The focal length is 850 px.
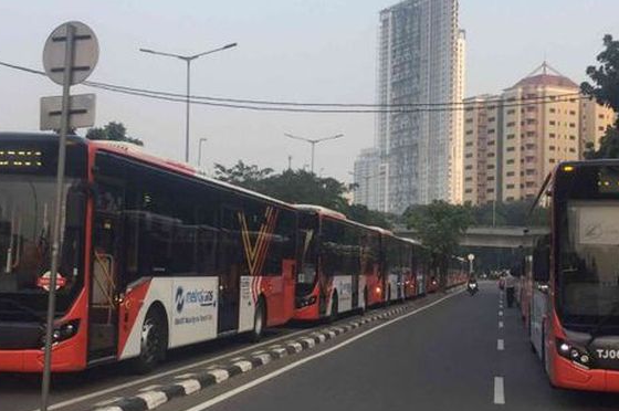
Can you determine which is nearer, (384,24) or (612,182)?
(612,182)

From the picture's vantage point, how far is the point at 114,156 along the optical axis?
434 inches

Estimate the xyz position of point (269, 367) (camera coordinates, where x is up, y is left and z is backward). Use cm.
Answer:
(-258, 64, -1357)

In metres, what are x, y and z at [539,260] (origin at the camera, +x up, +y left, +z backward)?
(-0.68, -2.85, -10.43)

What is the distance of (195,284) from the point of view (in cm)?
1407

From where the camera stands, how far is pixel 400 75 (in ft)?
136

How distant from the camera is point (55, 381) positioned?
38.1ft

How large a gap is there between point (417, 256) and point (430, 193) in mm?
33193

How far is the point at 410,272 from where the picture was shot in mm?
43193

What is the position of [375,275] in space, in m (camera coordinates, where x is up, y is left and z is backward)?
(-2.68, -2.51, -32.42)

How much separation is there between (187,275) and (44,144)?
3963 mm

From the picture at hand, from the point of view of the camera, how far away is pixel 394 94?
1645 inches

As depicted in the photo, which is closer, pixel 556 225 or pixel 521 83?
pixel 556 225

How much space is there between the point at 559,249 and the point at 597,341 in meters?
1.16

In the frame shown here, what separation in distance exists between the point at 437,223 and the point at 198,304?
52.8 meters

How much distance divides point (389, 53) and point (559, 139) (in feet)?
46.1

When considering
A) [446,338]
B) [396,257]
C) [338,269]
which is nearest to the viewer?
[446,338]

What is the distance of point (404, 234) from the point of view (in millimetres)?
74921

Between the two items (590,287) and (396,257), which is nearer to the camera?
(590,287)

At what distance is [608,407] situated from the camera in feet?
33.7

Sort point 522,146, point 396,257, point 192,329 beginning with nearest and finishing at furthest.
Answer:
1. point 192,329
2. point 396,257
3. point 522,146

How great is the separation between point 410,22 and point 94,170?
36864mm

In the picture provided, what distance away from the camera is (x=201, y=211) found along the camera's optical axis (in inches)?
565
